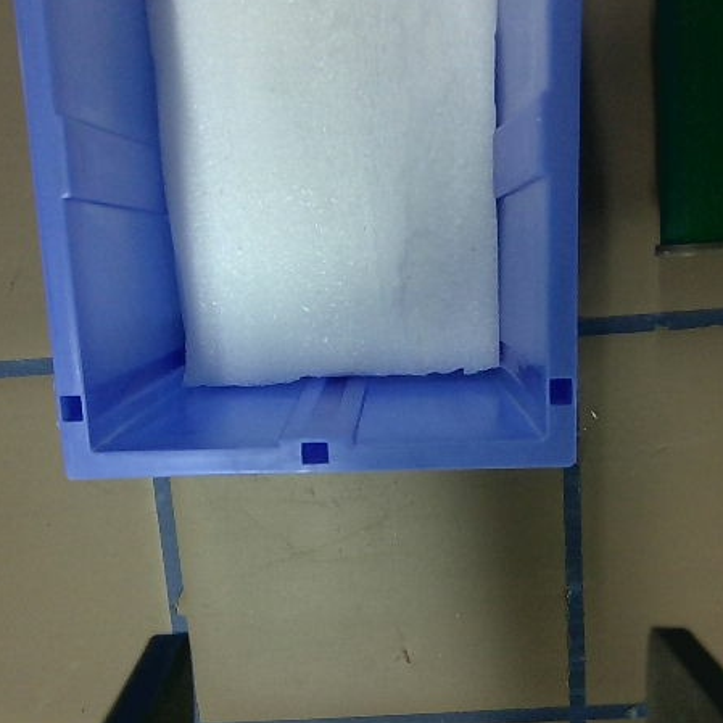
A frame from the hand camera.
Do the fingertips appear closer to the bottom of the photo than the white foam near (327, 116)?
yes

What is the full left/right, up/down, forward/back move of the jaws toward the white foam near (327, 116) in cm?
left 2.8 centimetres, up 16.4 centimetres, forward 22.9 centimetres

